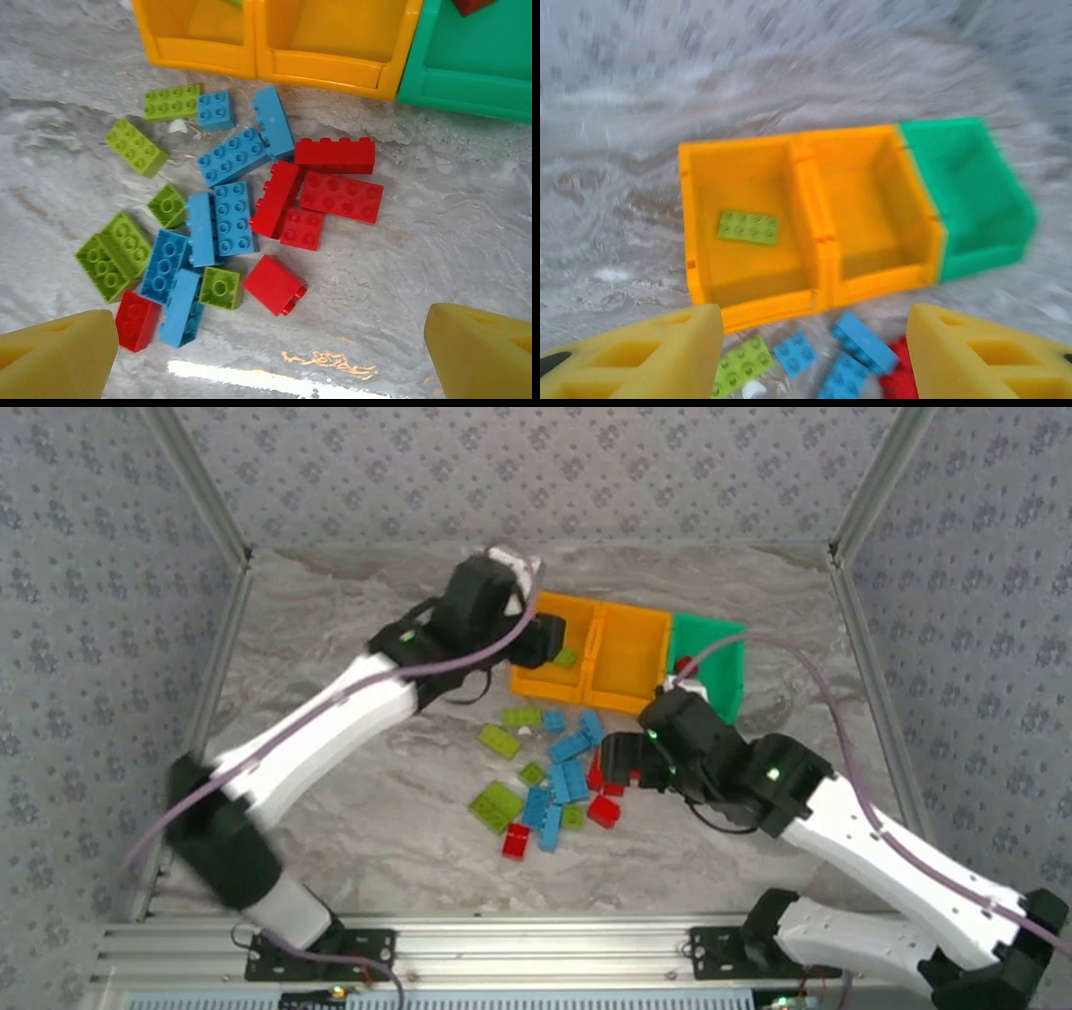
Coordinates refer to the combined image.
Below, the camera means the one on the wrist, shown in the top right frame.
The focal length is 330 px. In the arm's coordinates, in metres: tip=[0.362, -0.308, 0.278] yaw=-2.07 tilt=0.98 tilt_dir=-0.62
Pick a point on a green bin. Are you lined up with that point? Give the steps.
Green bin: pixel (972, 262)
Where the gripper would land if lowered straight down: (768, 368)
Error right in the picture ≈ 0.212 m
Error up in the picture ≈ 0.103 m
Picture right, in the arm's axes = (cos(yaw), sin(yaw)) = (cos(-2.07), sin(-2.07)) = (-0.479, -0.878)
Picture up, in the arm's axes = (-sin(yaw), cos(yaw)) = (0.878, -0.479)
Move = error right × picture right + error up × picture up = 0.212 × (-0.479, -0.878) + 0.103 × (0.878, -0.479) = (-0.011, -0.235) m
New position = tip + move = (0.362, -0.308) + (-0.011, -0.235) = (0.351, -0.543) m
Distance to move = √((-0.011)² + (-0.235)²) = 0.235 m
Lined up (within 0.02 m)? 0.235 ≥ 0.02, so no
